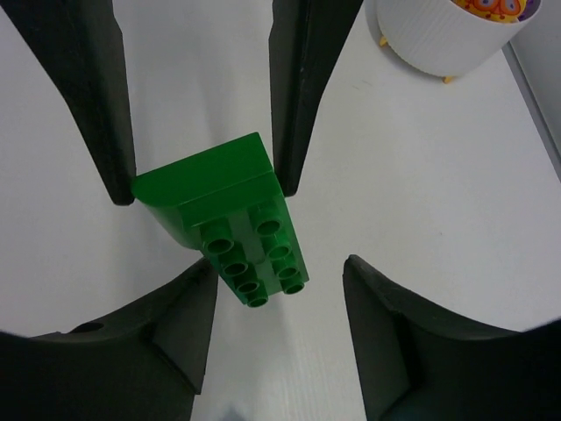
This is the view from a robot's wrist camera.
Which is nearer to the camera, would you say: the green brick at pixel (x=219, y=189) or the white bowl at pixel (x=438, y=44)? The green brick sits closer.
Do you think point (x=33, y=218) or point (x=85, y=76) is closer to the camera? Point (x=85, y=76).
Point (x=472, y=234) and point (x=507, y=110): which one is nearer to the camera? Point (x=472, y=234).
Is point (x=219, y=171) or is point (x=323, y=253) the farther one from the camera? Point (x=323, y=253) is the more distant one.
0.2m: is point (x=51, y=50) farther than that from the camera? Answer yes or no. no
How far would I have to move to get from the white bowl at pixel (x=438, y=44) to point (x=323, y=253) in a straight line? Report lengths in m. Around 0.242m.
